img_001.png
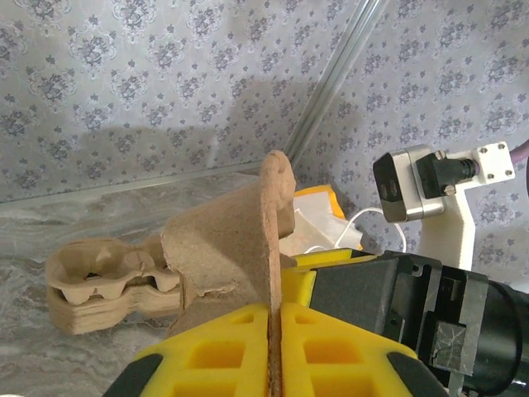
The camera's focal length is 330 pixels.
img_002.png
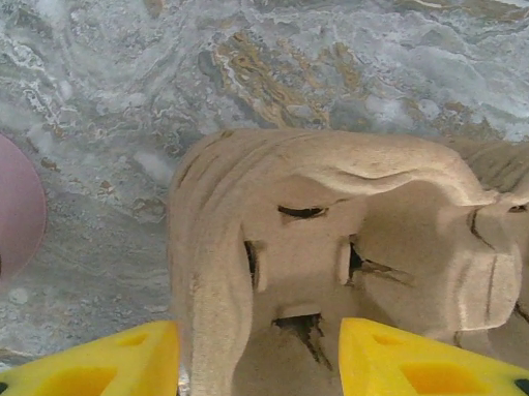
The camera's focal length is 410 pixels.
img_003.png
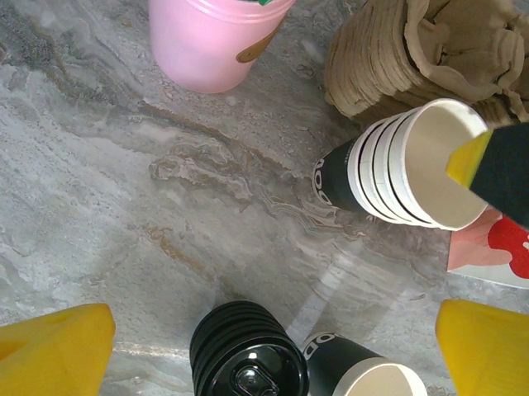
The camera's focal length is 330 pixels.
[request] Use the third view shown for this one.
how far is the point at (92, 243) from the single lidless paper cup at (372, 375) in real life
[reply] approx 27.2cm
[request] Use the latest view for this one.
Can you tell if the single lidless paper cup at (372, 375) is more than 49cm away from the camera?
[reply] Nope
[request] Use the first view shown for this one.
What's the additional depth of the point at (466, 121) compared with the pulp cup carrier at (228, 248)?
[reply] About 51.3cm.
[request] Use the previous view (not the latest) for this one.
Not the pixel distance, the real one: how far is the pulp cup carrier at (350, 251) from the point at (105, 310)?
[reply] It comes to 16.8cm.
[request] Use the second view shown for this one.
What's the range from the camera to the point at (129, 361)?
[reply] About 7.1cm from the camera.
